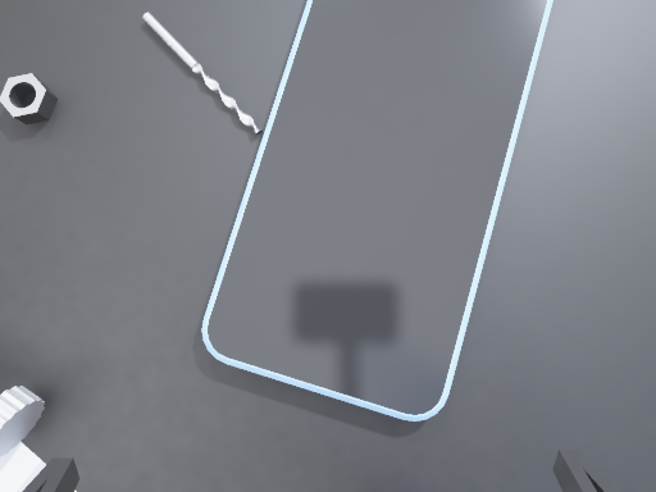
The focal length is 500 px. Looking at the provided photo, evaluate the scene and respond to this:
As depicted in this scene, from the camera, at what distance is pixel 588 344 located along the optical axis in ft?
0.478

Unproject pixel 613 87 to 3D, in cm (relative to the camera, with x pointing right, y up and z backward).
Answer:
(8.8, 4.9, -15.5)

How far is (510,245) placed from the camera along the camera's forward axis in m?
0.150

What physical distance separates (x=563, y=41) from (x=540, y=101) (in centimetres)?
2.1

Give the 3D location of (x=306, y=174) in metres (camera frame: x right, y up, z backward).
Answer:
(-0.006, 0.021, -0.146)

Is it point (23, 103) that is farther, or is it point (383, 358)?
point (23, 103)

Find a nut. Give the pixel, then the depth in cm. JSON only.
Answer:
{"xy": [18, 96], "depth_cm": 15.8}

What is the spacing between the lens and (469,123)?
0.481 ft

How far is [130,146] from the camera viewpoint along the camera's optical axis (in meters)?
0.158

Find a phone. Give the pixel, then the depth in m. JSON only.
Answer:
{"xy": [376, 199], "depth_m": 0.145}

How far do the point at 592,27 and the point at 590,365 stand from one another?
10.4 centimetres

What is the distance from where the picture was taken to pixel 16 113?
0.153m

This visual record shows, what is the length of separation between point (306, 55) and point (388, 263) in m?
0.067

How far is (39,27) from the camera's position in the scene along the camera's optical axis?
164mm

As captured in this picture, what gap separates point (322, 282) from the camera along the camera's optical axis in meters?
0.142

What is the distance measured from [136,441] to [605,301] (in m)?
0.143

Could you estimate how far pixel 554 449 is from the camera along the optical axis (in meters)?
0.142

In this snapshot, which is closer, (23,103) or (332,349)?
(332,349)
